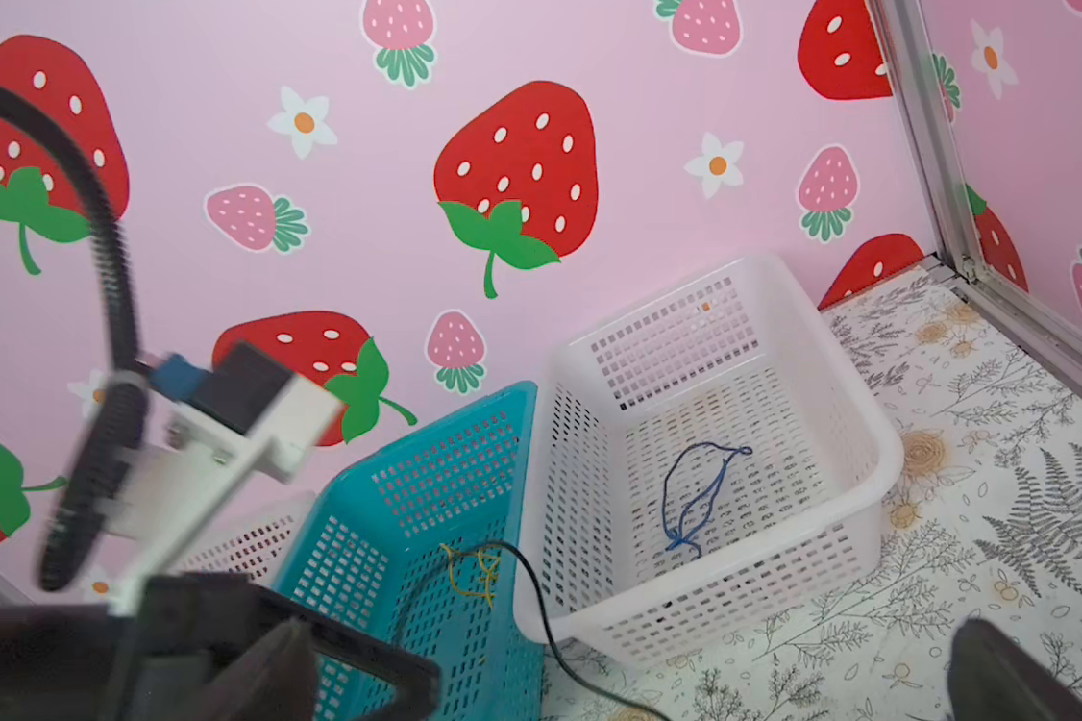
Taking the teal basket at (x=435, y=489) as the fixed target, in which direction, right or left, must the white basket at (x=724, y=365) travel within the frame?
left
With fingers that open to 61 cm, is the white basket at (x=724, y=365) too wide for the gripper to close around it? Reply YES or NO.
NO
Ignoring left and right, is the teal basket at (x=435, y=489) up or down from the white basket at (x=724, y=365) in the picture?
down
